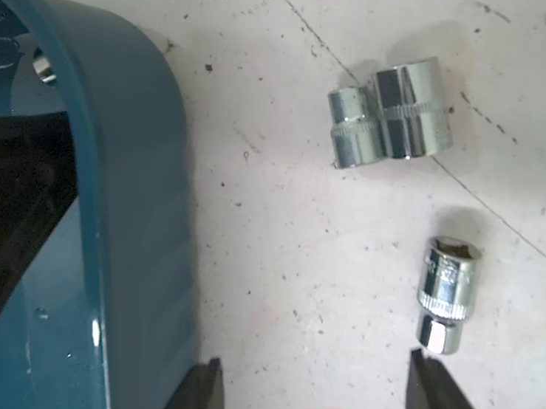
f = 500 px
Checking: how far is the surface at (190, 198) from my camera right now?
Answer:
18.7 cm
which one closer to camera, the surface at (33, 393) or the surface at (297, 171)?
Answer:
The surface at (297, 171)
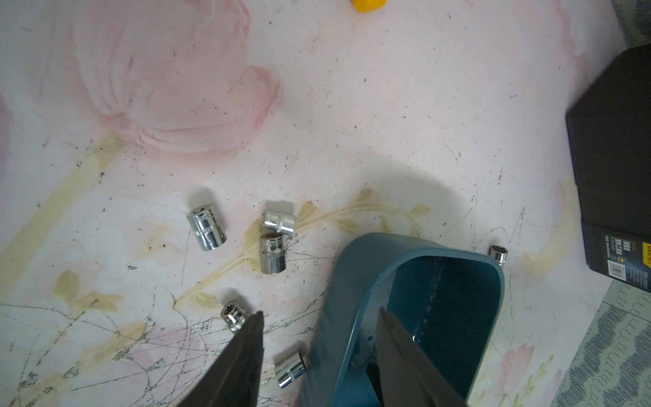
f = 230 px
Checking: how far is the surface at (435, 385) from my camera right now?
Answer:
6.0 cm
which one closer to camera, the surface at (473, 305) or the surface at (584, 160)?
Answer:
The surface at (473, 305)
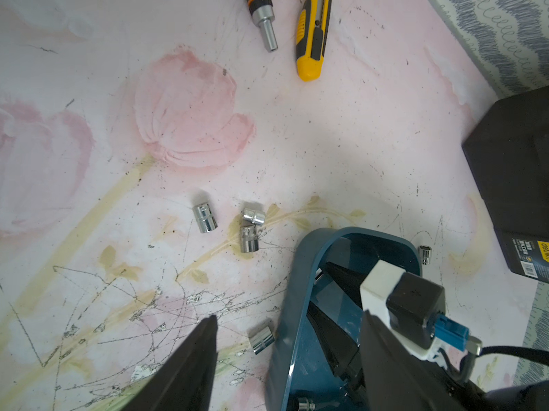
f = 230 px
Checking: how far is the surface at (419, 13) from my camera right now?
Answer:
33.6 cm
which one closer to camera, the surface at (528, 17) or the surface at (85, 348)?
Answer:
The surface at (85, 348)
